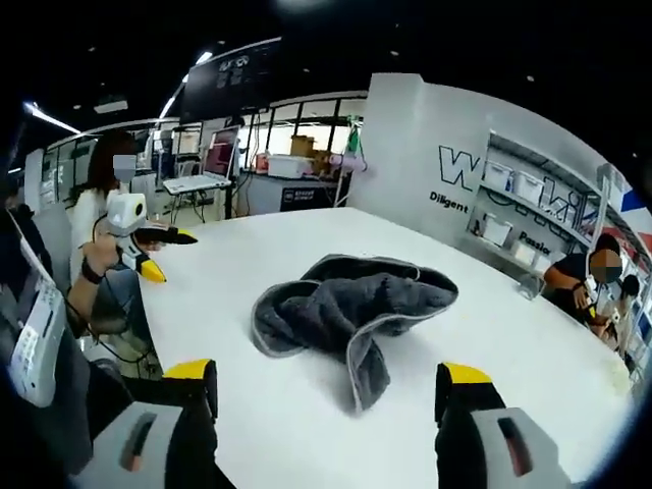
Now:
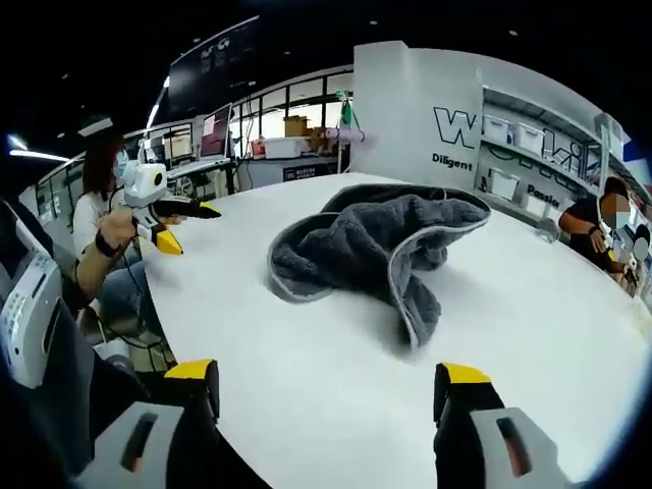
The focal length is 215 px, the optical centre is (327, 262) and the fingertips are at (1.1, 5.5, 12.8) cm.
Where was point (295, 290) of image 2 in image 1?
[272, 346]
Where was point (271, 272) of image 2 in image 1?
[253, 327]
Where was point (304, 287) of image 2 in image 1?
[279, 344]
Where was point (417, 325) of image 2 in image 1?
[363, 394]
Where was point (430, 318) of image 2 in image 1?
[378, 387]
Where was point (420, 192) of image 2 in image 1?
[395, 269]
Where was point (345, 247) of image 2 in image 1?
[317, 318]
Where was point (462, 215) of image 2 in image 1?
[427, 300]
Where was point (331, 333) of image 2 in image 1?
[296, 388]
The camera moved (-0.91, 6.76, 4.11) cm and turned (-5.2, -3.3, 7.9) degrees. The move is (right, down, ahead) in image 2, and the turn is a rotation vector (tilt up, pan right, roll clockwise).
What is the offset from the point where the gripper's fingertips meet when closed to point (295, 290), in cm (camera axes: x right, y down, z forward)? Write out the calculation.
Match in image 1: (272, 346)
Lens distortion: too large to triangulate
Depth by eye ≈ 25.6 cm
Right of the camera = (x − centre x) × depth / focal length = (295 − 327) × 25.6 / 215 = -3.8 cm
Down from the camera = (y − centre y) × depth / focal length = (290 − 262) × 25.6 / 215 = 3.3 cm
From the fingertips = (right, down, depth) − fingertips = (-3.8, 3.3, 25.6) − (1.1, 5.5, 12.8) = (-4.9, -2.2, 12.8) cm
Is that point where the fingertips would close? no
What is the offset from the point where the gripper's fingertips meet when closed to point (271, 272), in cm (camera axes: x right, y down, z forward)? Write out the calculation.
Match in image 1: (253, 327)
Lens distortion: too large to triangulate
Depth by eye ≈ 26.1 cm
Right of the camera = (x − centre x) × depth / focal length = (271 − 327) × 26.1 / 215 = -6.8 cm
Down from the camera = (y − centre y) × depth / focal length = (272 − 262) × 26.1 / 215 = 1.2 cm
From the fingertips = (right, down, depth) − fingertips = (-6.8, 1.2, 26.1) − (1.1, 5.5, 12.8) = (-7.9, -4.3, 13.3) cm
Is that point where the fingertips would close? no
